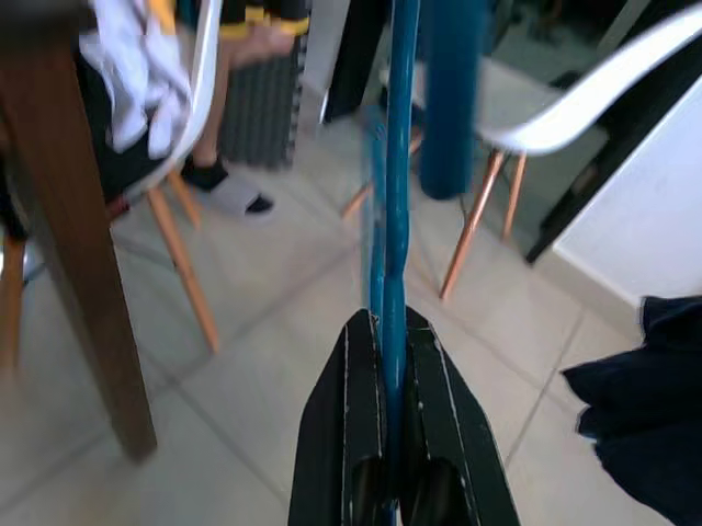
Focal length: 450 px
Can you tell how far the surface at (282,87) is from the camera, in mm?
Roughly 1198 mm.
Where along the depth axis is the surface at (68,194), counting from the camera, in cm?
Roughly 30.7 cm.
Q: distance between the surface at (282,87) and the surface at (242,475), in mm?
Roughly 934 mm.
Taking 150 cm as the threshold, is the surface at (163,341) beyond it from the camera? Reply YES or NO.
NO.
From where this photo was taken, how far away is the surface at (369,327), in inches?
Roughly 3.6 in.
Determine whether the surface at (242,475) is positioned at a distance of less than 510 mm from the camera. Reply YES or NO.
NO.
